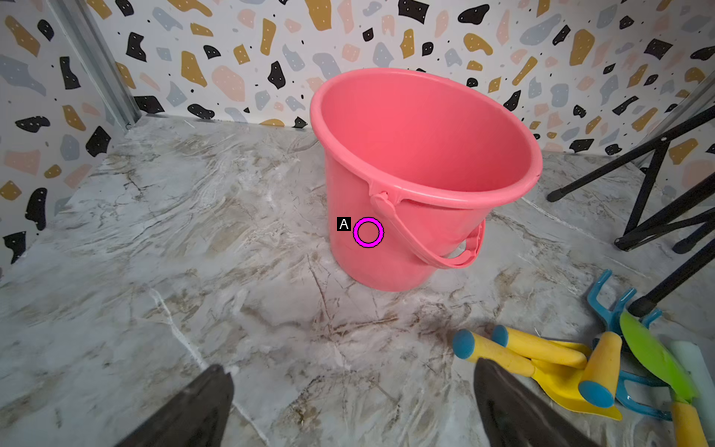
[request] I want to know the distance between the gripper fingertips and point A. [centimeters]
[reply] 14.4 cm
